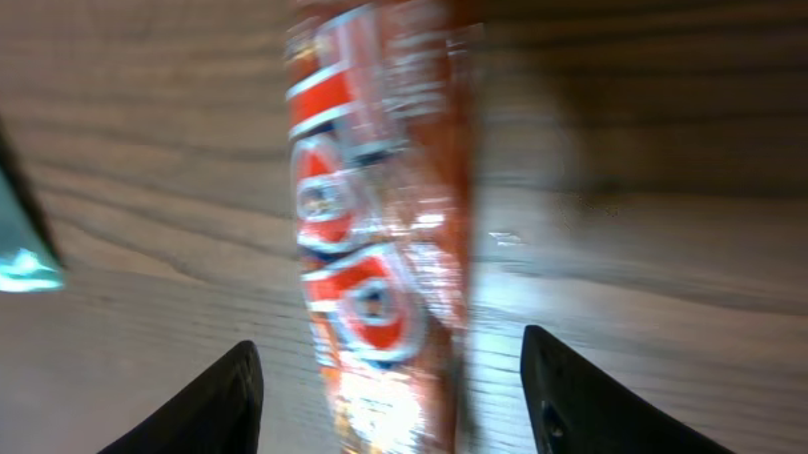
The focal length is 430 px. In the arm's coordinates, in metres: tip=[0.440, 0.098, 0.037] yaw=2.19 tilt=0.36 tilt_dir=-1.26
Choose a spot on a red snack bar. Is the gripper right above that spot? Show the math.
Red snack bar: at (377, 53)
Spot straight below the gripper: (407, 318)
Gap right in the picture ≈ -0.010 m
Gap up in the picture ≈ 0.067 m
Picture right, in the arm's axes = (cos(yaw), sin(yaw)) = (cos(2.19), sin(2.19)) = (-0.580, 0.814)
Picture up, in the arm's axes = (-sin(yaw), cos(yaw)) = (-0.814, -0.580)
Move = gap right × picture right + gap up × picture up = -0.010 × (-0.580, 0.814) + 0.067 × (-0.814, -0.580) = (-0.049, -0.047) m
Goal = tip + move = (0.440, 0.098) + (-0.049, -0.047) = (0.391, 0.051) m
Length of the move = √((-0.049)² + (-0.047)²) = 0.068 m
Lined up (within 0.02 m)? 0.068 ≥ 0.02, so no
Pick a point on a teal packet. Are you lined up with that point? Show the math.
Teal packet: at (4, 260)
Spot straight below the gripper: (407, 318)
Gap right in the picture ≈ -0.176 m
Gap up in the picture ≈ -0.012 m (as if seen from straight overhead; perspective puts the point's pixel above the landing spot)
Picture right, in the arm's axes = (cos(yaw), sin(yaw)) = (cos(2.19), sin(2.19)) = (-0.580, 0.814)
Picture up, in the arm's axes = (-sin(yaw), cos(yaw)) = (-0.814, -0.580)
Move = gap right × picture right + gap up × picture up = -0.176 × (-0.580, 0.814) + (-0.012) × (-0.814, -0.580) = (0.112, -0.136) m
Goal = tip + move = (0.440, 0.098) + (0.112, -0.136) = (0.552, -0.038) m
Length of the move = √(0.112² + (-0.136)²) = 0.176 m
Lined up (within 0.02 m)? 0.176 ≥ 0.02, so no
